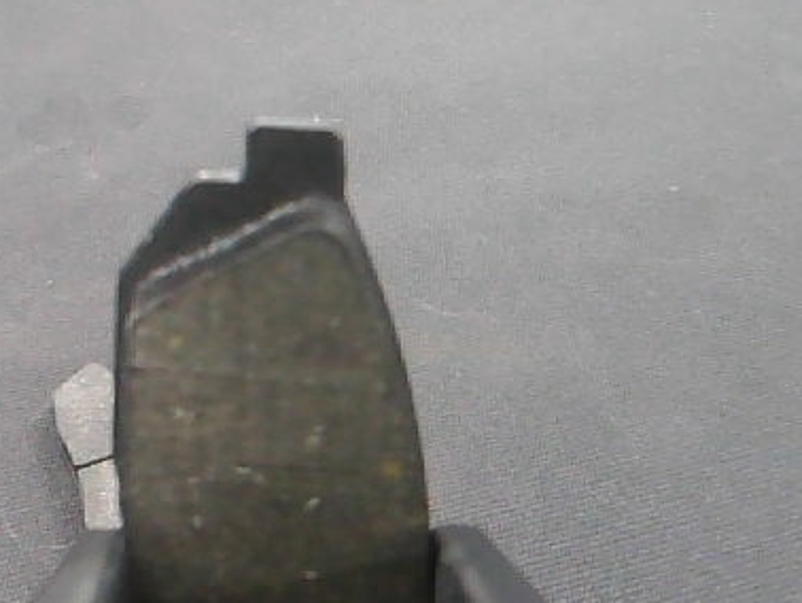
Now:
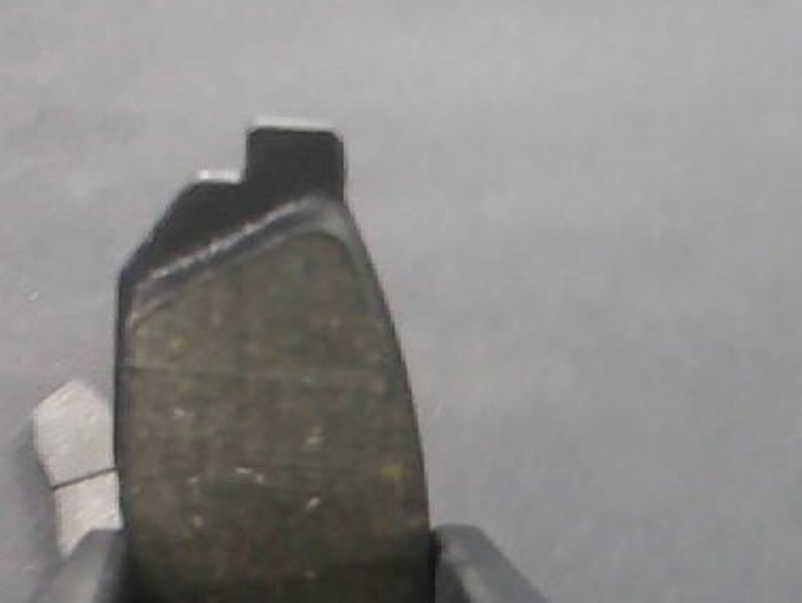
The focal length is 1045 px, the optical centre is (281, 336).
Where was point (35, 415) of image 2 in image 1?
[55, 398]
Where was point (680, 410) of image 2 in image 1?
[702, 367]
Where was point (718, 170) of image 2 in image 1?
[733, 126]
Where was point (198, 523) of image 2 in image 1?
moved
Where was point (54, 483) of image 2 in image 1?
[77, 463]
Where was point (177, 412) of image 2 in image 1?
moved
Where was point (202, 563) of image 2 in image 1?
moved
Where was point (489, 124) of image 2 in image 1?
[498, 90]
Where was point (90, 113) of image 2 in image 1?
[98, 98]
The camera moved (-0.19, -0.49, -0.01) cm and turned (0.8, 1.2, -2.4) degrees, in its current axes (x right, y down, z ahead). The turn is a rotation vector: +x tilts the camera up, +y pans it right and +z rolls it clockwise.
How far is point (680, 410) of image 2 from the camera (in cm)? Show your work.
In image 1: (702, 367)
Lens distortion: small
With the camera's turn undone = (702, 367) rotated by (-0.8, -1.2, 2.4) degrees = (675, 398)
Parallax in y = 398 - 410 = -12 px
Pixels from centre = 398 - 336 = 62 px
Depth = (focal length × move down - pixels from centre × move ahead) / parallax = (1045 × (-0.49) - 62 × (-0.01)) / (-12) = (-512.05 - (-0.62)) / (-12) = -511.43 / (-12) = 42.6 cm
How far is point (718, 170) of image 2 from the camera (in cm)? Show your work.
In image 1: (733, 126)
Lens distortion: small
With the camera's turn undone = (733, 126) rotated by (-0.8, -1.2, 2.4) degrees = (714, 161)
Parallax in y = 161 - 170 = -9 px, too small to triangulate
Depth by eye ≈ 53.9 cm
